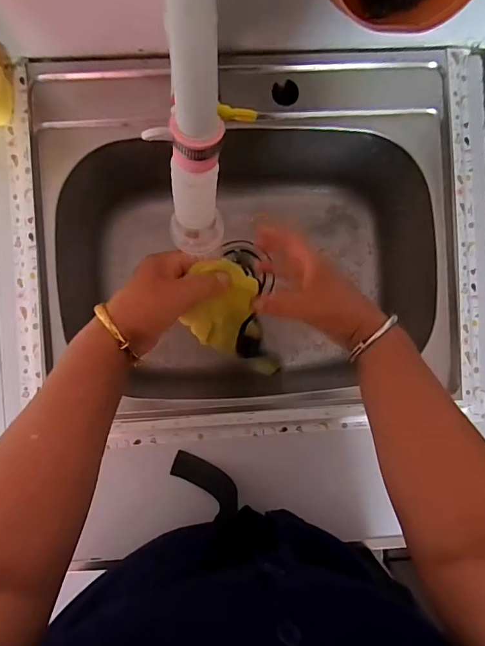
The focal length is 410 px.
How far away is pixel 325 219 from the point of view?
66.7 centimetres

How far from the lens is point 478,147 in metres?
0.52

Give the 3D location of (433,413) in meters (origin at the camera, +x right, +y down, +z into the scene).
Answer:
(0.151, 0.072, 0.324)

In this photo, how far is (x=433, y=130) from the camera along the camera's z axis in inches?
20.13

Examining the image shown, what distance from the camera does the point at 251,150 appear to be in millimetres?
607

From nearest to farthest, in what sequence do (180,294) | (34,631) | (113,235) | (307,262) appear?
(34,631), (180,294), (307,262), (113,235)

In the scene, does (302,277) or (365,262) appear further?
(365,262)

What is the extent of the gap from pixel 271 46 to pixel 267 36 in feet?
0.03

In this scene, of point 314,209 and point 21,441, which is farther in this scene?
point 314,209

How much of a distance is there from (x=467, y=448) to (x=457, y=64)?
1.532 feet

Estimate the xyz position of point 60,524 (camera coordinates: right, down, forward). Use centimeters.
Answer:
(-12.3, 13.6, 26.7)

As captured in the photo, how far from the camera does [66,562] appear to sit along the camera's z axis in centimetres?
27.8

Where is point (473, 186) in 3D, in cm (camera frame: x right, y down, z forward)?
(28.6, -16.8, 51.9)

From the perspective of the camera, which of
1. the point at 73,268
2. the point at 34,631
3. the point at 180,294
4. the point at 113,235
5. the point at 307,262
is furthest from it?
the point at 113,235

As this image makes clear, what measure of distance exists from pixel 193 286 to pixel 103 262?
0.26 meters

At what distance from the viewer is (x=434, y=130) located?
1.679ft

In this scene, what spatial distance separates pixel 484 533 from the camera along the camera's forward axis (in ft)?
0.87

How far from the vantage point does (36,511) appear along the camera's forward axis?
25.2 cm

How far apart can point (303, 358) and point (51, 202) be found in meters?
0.43

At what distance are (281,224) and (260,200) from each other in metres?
0.05

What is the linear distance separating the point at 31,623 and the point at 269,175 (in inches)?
23.38

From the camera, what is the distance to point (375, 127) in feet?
1.69

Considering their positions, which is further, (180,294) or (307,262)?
(307,262)
